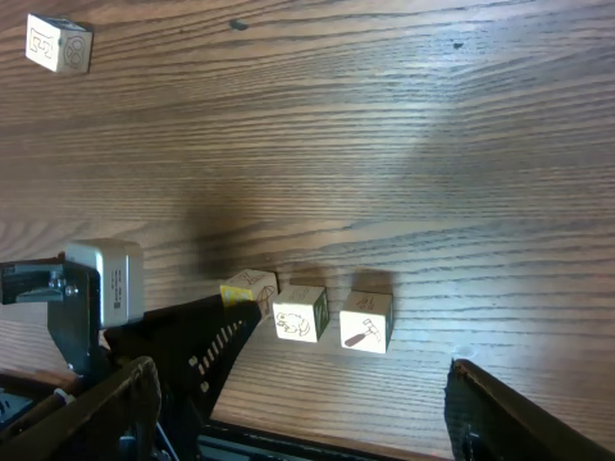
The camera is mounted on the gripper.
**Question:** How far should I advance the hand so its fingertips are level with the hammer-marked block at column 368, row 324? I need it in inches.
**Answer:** Estimated 5.8 inches.

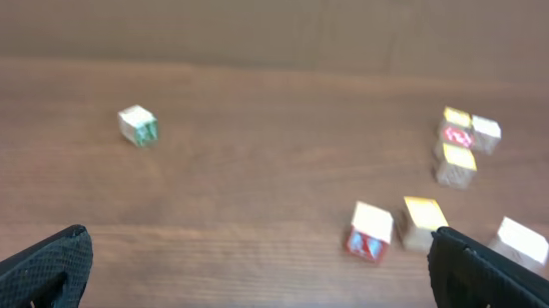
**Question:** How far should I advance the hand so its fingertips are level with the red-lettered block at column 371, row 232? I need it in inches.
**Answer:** Estimated 5.1 inches.

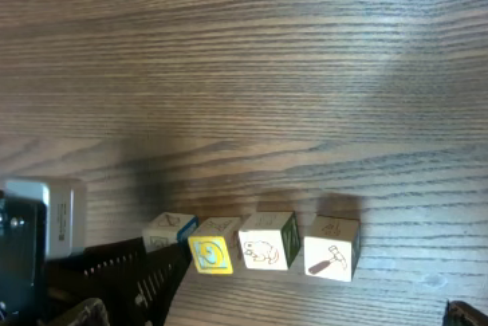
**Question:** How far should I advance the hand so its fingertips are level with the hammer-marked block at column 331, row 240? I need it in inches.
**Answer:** Estimated 6.0 inches.

